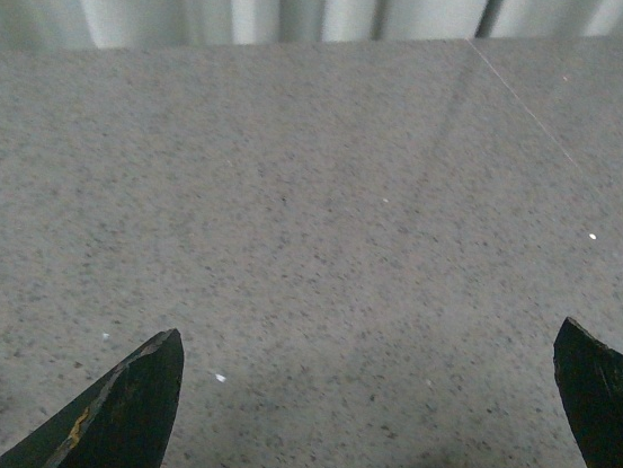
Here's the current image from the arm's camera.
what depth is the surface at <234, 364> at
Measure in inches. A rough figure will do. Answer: 8 in
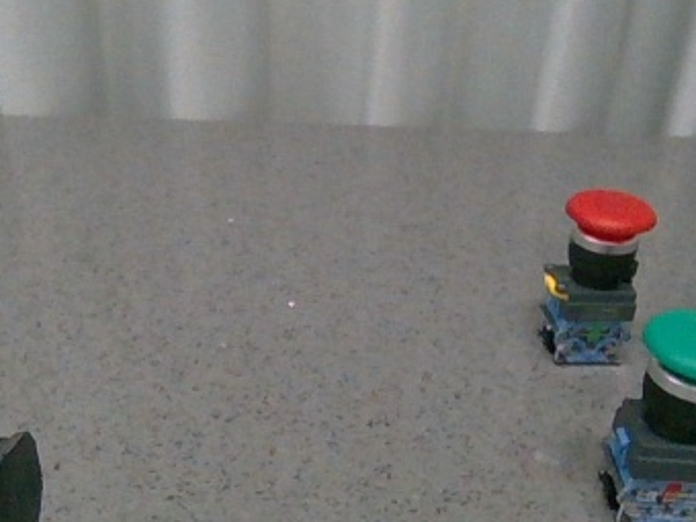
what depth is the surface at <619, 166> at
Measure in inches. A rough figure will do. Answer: 25 in
